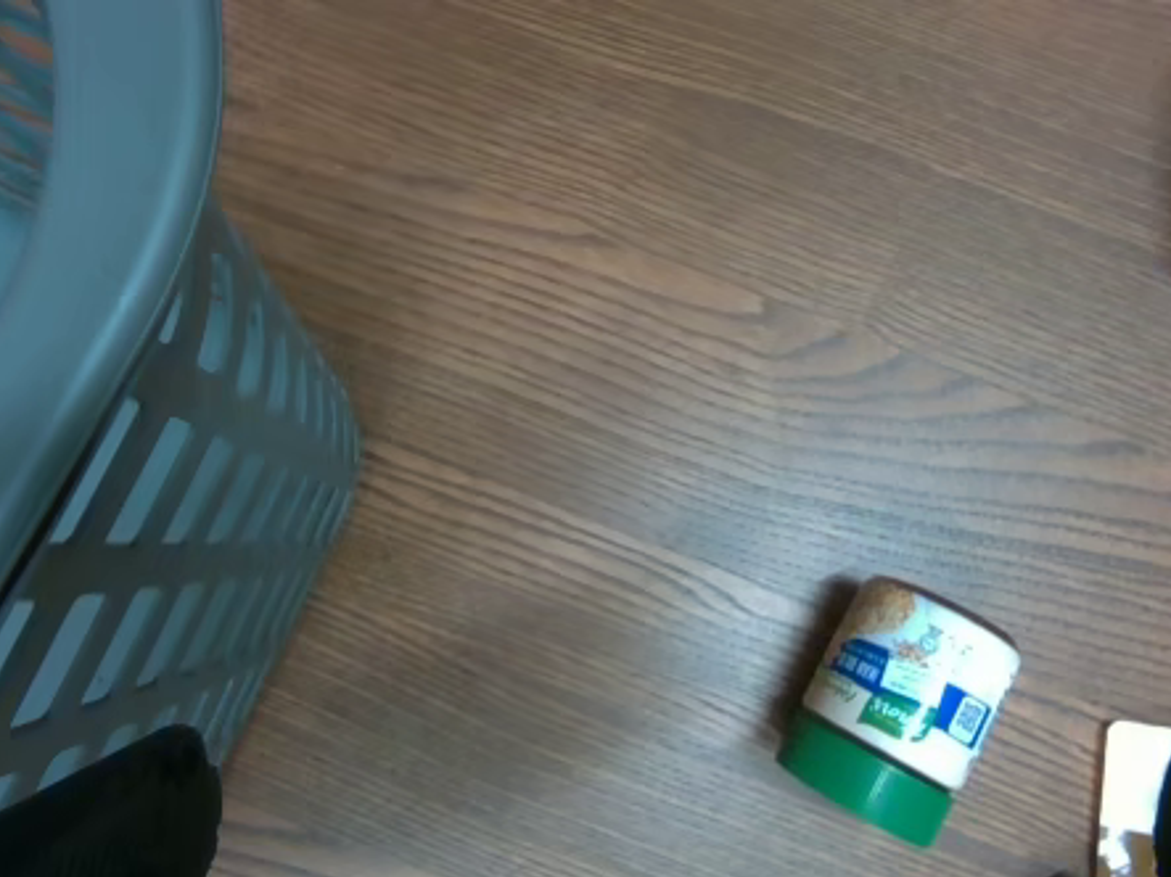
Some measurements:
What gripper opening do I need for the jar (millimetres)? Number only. 62
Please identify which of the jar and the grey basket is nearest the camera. grey basket
